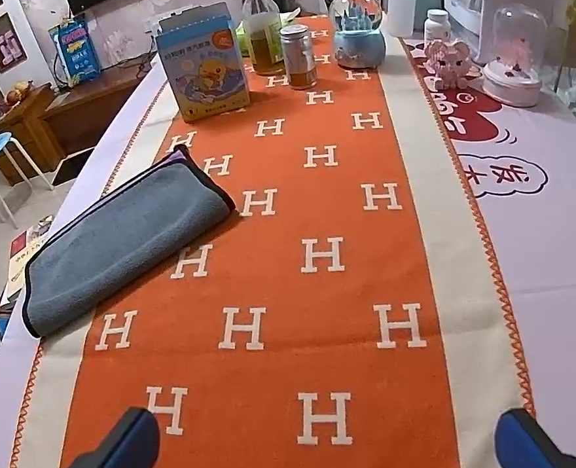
Is it the spot at pixel (174, 260) or the spot at pixel (216, 107) that's closer to the camera?
(A) the spot at pixel (174, 260) (B) the spot at pixel (216, 107)
A
How far away does the spot at pixel (294, 81) sit from the point where this was shot?
(A) 473 millimeters (B) 687 millimeters (C) 997 millimeters
B
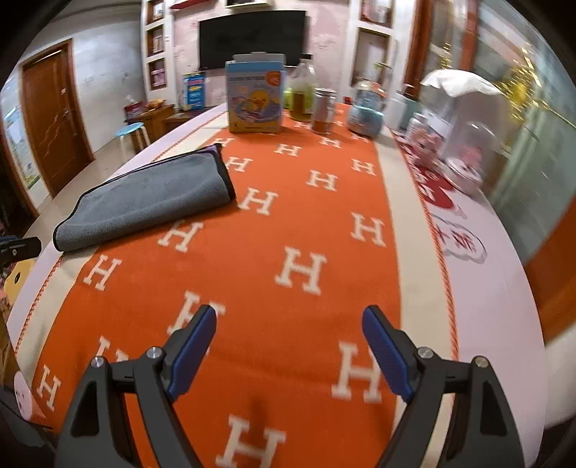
Is it the spot at pixel (400, 76) or the spot at pixel (166, 154) that's closer to the camera?
(A) the spot at pixel (166, 154) (B) the spot at pixel (400, 76)
A
How far away does the spot at pixel (181, 160) sit from the point where this was shot?
(A) 720 millimeters (B) 1507 millimeters (C) 344 millimeters (D) 3152 millimeters
C
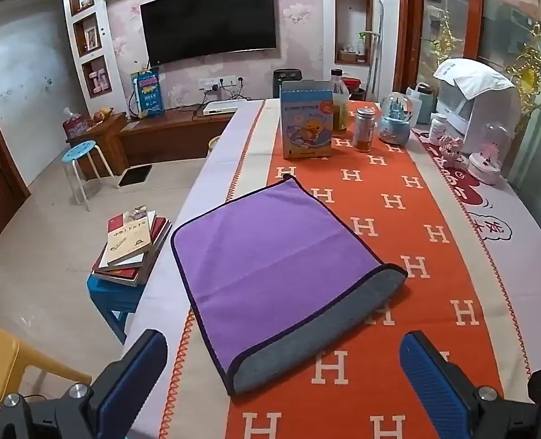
Is it the spot at pixel (339, 342) or the spot at pixel (165, 160) that's closer to the camera?
(A) the spot at pixel (165, 160) (B) the spot at pixel (339, 342)
B
How far away does the spot at pixel (42, 235) sit from the point where this was shot?
(A) 3113 millimeters (B) 1774 millimeters
B
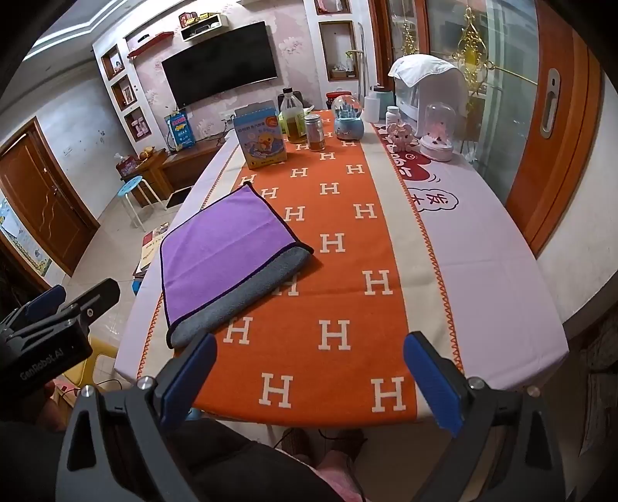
Is it the spot at pixel (386, 222) or the spot at pixel (498, 340) that's closer to the camera?
(A) the spot at pixel (386, 222) (B) the spot at pixel (498, 340)
B
How far away does the spot at pixel (419, 88) sit from the point where this was shot?
(A) 497 millimeters (B) 841 millimeters
A
